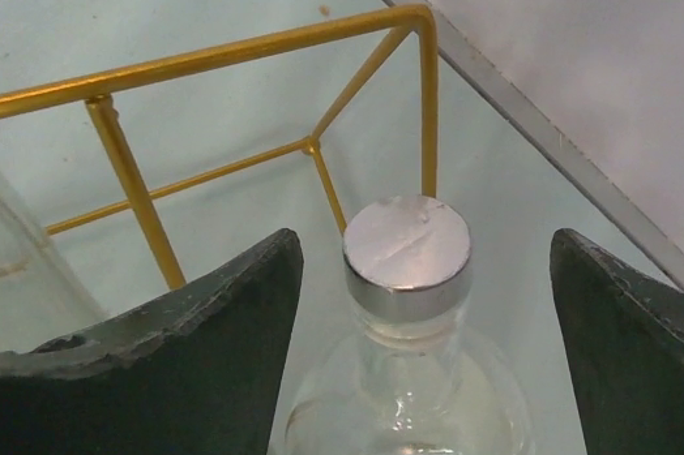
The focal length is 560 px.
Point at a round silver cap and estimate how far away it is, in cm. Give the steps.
Location: (407, 244)
Edges: (406, 196), (406, 321)
Size in the image = 321 - 196 = 125 px
Real size ~ 3.3 cm
Distance = focal length * real size / size in the image = 560 * 3.3 / 125 = 14.8 cm
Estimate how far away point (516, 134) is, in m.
0.392
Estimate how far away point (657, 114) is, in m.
0.335
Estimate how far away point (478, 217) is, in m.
0.376
